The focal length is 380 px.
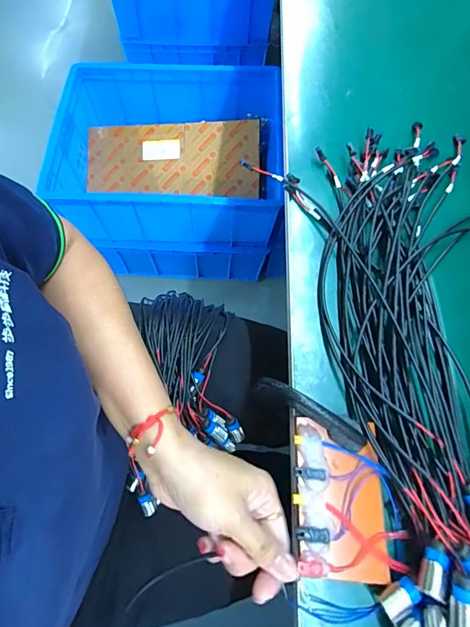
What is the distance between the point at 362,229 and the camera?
16.81 inches

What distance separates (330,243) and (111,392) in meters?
0.28

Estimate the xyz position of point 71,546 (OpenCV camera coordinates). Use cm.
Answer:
(-11.4, 15.5, 27.8)

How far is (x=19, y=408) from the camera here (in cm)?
22.1

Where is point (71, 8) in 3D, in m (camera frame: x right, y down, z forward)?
(-0.769, -1.432, 1.535)

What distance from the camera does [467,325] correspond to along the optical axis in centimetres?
44.5

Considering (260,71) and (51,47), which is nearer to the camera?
(260,71)

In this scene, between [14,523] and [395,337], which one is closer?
[14,523]

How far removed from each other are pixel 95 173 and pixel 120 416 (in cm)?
82.0

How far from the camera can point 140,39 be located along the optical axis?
1166 millimetres

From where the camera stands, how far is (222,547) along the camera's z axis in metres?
0.32

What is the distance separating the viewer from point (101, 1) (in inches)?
62.23

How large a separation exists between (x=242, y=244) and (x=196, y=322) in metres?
0.48

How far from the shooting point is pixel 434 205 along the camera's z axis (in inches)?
17.54

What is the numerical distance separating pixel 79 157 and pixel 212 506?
0.90 metres

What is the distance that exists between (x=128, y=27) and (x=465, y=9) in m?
0.96

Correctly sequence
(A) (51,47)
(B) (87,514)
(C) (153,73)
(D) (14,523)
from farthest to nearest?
(A) (51,47)
(C) (153,73)
(B) (87,514)
(D) (14,523)

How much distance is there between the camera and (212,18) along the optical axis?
1090 mm

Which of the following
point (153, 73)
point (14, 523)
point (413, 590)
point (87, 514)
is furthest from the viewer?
point (153, 73)

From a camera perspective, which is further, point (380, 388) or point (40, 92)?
point (40, 92)

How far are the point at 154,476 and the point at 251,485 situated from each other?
3.13 inches

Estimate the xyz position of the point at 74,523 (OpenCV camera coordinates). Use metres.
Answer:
(-0.113, 0.141, 0.281)

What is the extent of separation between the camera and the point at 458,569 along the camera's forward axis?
12.53 inches
